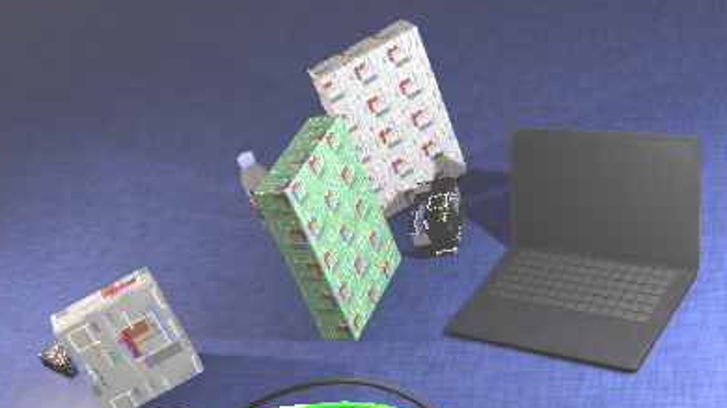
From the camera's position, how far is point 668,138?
1524 millimetres

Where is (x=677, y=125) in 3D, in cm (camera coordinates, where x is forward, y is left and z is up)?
(187.5, -54.1, 13.5)

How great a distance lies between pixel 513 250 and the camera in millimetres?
1725

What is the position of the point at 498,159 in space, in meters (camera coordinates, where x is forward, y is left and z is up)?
(1.990, -0.247, 0.081)

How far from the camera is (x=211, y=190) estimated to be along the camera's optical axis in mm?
2286

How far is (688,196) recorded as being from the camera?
4.989ft

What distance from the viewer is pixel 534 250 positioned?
5.597ft

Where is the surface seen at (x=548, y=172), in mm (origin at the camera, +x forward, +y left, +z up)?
(1664, -284, 48)

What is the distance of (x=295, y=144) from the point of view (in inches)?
65.28

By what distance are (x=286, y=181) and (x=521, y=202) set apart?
1.268 ft

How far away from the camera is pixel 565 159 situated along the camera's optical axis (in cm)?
164.0

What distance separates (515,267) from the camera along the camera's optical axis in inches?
66.36

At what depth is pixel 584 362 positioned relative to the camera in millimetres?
1472
